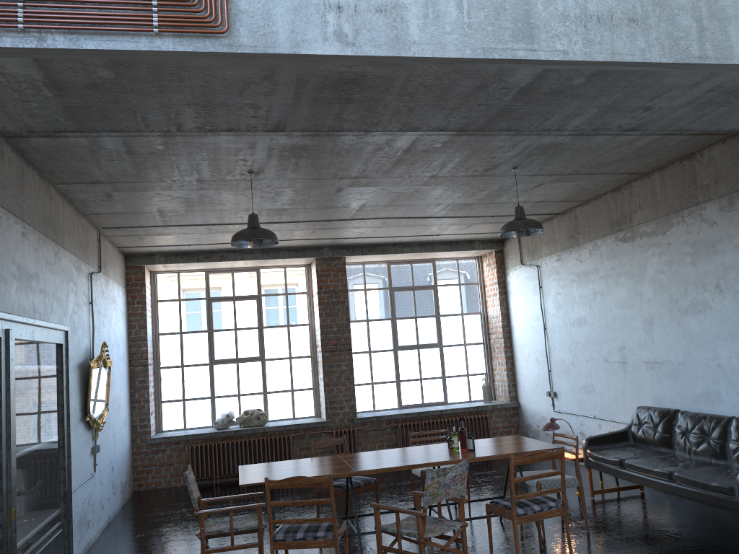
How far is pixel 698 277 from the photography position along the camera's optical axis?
7151 millimetres

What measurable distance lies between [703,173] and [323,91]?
5168 millimetres

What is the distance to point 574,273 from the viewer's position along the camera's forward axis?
973cm

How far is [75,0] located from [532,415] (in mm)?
10148

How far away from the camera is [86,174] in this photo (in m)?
6.28

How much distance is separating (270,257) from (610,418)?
606cm

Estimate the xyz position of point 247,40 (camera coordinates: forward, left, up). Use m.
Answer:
(3.08, 0.59, 1.14)

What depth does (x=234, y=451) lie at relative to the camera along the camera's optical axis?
10.6m

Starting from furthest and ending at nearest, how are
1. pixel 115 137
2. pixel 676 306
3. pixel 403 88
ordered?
1. pixel 676 306
2. pixel 115 137
3. pixel 403 88

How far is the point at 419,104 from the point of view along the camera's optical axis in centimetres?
390

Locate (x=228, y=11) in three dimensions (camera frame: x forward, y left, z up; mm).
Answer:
(3078, 679, 1279)

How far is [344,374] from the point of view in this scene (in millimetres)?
11329

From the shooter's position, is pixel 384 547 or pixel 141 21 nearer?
pixel 141 21

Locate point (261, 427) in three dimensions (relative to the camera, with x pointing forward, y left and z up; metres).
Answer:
(10.84, 1.83, -2.55)

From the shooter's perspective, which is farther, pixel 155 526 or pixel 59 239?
pixel 155 526

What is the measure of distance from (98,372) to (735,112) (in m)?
7.10

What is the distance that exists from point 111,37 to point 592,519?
6.44 m

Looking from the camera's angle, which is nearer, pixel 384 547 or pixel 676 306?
pixel 384 547

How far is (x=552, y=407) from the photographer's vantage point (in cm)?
1061

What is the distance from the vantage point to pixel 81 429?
7.16 metres

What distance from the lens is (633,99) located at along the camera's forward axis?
408 cm

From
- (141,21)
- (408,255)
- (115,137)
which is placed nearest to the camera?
(141,21)

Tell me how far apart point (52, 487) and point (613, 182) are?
7.16 meters
